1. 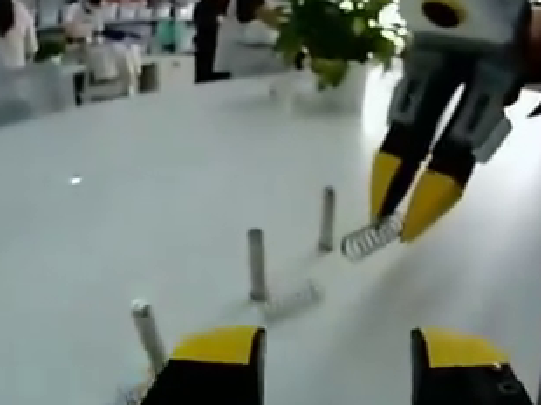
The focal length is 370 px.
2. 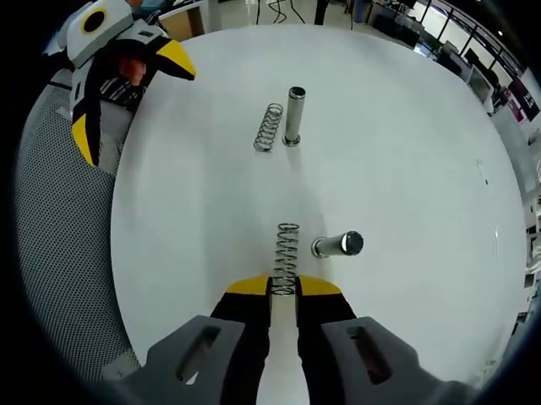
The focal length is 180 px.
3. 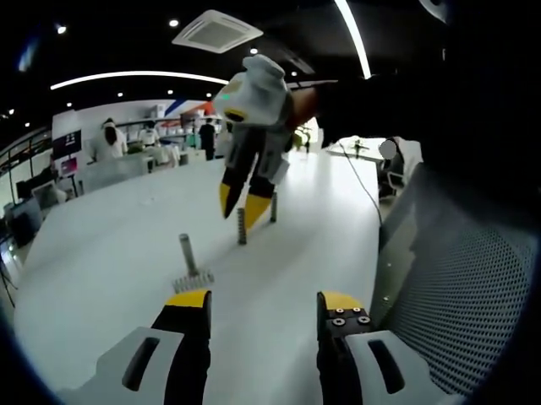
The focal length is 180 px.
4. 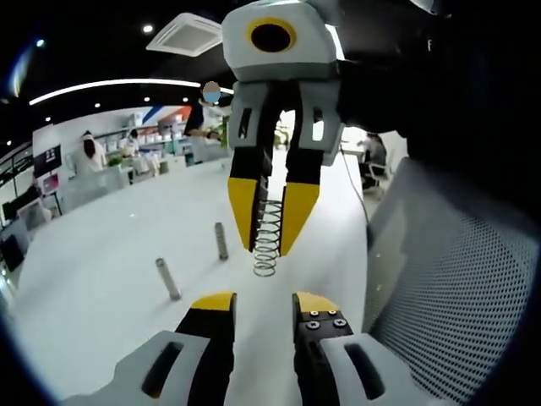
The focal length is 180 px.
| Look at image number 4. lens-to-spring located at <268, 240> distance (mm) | 116 |
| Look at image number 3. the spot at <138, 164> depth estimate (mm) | 927 |
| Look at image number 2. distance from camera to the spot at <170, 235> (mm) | 131 |
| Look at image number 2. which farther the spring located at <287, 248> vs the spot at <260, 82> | spot at <260, 82> |
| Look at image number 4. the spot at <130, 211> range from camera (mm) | 468 |
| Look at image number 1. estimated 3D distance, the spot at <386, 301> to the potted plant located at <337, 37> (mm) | 700 |
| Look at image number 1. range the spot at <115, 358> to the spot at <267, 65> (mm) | 1534 |
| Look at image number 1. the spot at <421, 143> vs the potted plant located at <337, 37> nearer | spot at <421, 143> |
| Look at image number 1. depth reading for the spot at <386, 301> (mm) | 271 |
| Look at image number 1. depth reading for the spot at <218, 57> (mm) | 1690 |
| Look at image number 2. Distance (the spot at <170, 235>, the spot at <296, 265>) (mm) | 107 |
